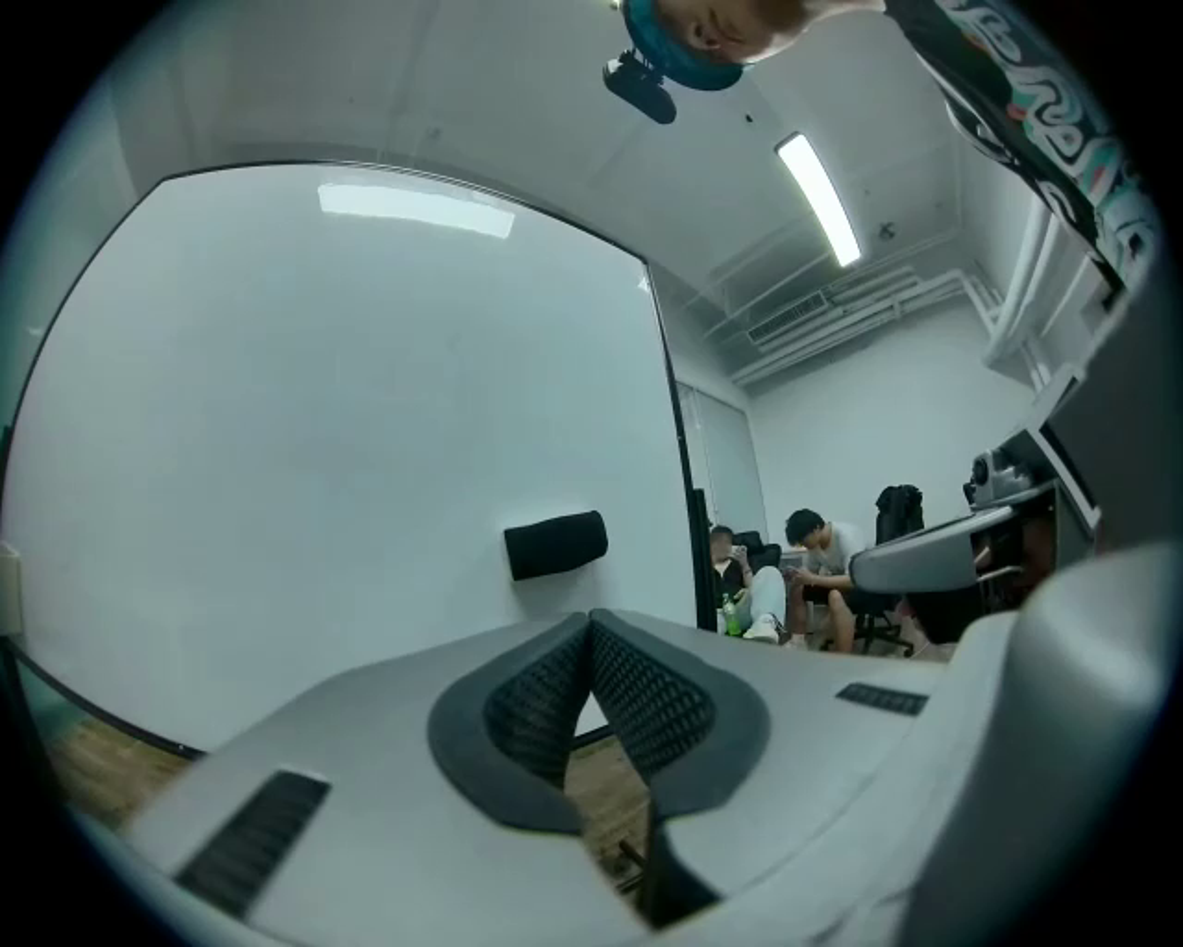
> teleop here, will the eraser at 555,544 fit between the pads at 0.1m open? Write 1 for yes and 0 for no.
1
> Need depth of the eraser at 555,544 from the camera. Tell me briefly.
The camera is 0.270m from the eraser at 555,544.
